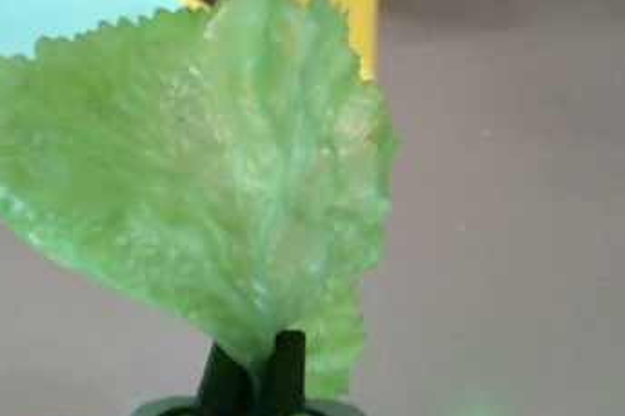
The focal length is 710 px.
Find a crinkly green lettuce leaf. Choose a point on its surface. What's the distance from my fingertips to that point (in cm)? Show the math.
Where the fingertips would meet: pixel (263, 373), depth ~ 16.4 cm
Crinkly green lettuce leaf: pixel (193, 158), depth ~ 14.3 cm
Forward = object depth - fingertip depth = 14.3 - 16.4 = -2.1 cm
Right of the fingertips ~ -1.3 cm
Down from the fingertips ~ -5.1 cm
Straight-line distance = sqrt(forward**2 + right**2 + down**2) = sqrt((-2.1)**2 + (-1.3)**2 + (-5.1)**2) = 5.7 cm
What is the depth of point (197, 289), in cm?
13.4
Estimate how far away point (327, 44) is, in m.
0.165
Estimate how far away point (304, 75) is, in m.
0.161
